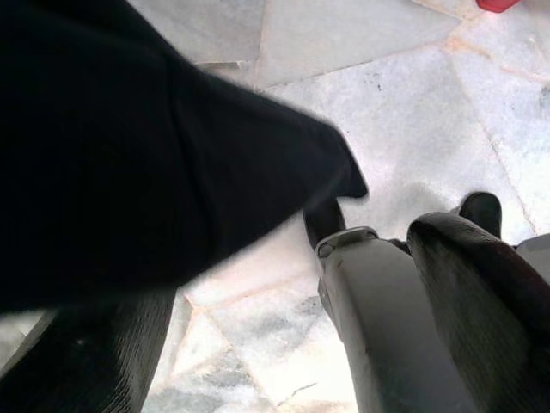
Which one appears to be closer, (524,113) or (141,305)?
(141,305)

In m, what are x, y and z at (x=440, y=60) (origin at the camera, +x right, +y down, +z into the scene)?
(0.276, -0.250, 0.593)

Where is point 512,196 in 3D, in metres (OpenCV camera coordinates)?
(0.413, -0.019, 0.613)

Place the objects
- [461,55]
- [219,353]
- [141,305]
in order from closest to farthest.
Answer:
[141,305]
[461,55]
[219,353]

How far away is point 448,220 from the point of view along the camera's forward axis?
8.8 centimetres

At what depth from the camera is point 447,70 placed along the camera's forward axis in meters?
0.595

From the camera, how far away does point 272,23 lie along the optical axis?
0.598 m

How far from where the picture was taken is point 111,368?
2.44 inches

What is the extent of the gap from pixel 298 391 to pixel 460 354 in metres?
0.663

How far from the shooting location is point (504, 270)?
65mm

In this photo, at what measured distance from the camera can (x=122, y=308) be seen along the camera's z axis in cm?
6.7

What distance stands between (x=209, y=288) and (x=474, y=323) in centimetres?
61.1

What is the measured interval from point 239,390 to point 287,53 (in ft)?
2.054

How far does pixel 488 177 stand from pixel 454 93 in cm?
15.9

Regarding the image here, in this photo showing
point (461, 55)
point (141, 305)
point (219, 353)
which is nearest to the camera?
point (141, 305)

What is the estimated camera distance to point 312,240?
1.986 ft

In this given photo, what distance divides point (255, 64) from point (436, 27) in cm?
31.3

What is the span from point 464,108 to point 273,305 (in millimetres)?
483

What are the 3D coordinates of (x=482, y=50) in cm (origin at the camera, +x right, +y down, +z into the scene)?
(34.7, -26.7, 59.0)

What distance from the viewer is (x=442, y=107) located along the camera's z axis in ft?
1.972

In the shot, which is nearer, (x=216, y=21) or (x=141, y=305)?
(x=141, y=305)

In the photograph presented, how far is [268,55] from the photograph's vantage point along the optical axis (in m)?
0.604

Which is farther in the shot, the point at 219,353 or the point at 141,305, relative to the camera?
the point at 219,353
